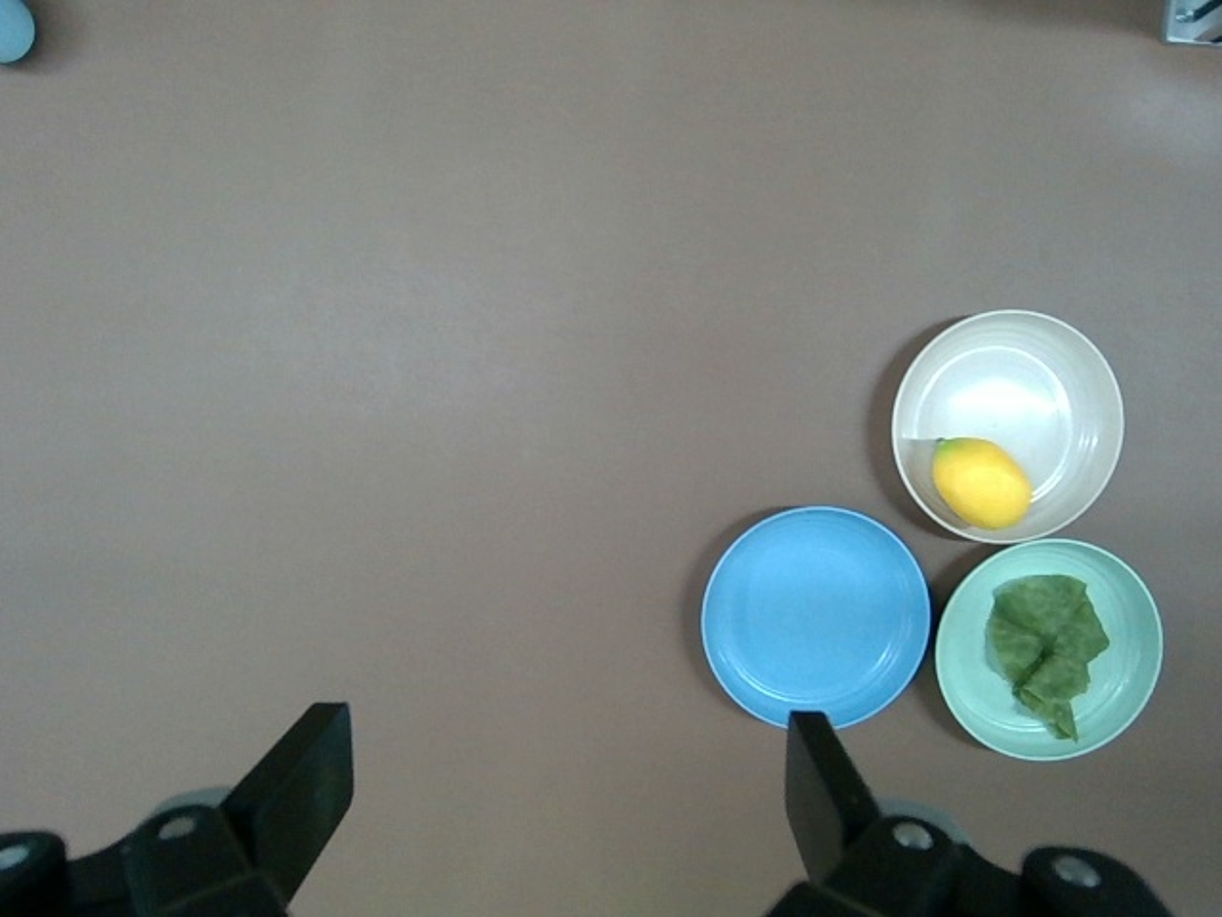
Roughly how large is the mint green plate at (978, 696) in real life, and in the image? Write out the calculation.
Actual size: about 19.6 cm
Edge pixels: (936, 649), (1161, 649)
Size in pixels = 1161 - 936 = 225 px
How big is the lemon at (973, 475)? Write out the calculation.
Actual size: about 8.9 cm
Edge pixels: (939, 441), (1019, 521)
Size in pixels = sqrt((1019 - 939)^2 + (521 - 441)^2) = 113 px
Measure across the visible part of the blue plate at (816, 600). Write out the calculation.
Actual size: about 19.5 cm
Edge pixels: (703, 617), (928, 617)
Size in pixels = 928 - 703 = 225 px
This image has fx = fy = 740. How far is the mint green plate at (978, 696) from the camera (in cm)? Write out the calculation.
Depth = focal length * actual size / size in pixels = 740 * 19.6 / 225 = 64.5 cm
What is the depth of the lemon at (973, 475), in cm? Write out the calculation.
Depth = focal length * actual size / size in pixels = 740 * 8.9 / 113 = 58.3 cm
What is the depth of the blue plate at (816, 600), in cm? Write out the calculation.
Depth = focal length * actual size / size in pixels = 740 * 19.5 / 225 = 64.1 cm
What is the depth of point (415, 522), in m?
0.657
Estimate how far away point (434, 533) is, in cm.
65.8
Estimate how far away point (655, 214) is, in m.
0.633
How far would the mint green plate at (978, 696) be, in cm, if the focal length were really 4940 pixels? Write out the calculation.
Depth = focal length * actual size / size in pixels = 4940 * 19.6 / 225 = 430.3 cm
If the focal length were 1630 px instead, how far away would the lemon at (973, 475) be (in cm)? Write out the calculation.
Depth = focal length * actual size / size in pixels = 1630 * 8.9 / 113 = 128.4 cm
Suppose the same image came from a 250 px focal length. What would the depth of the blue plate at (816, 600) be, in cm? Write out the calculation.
Depth = focal length * actual size / size in pixels = 250 * 19.5 / 225 = 21.7 cm
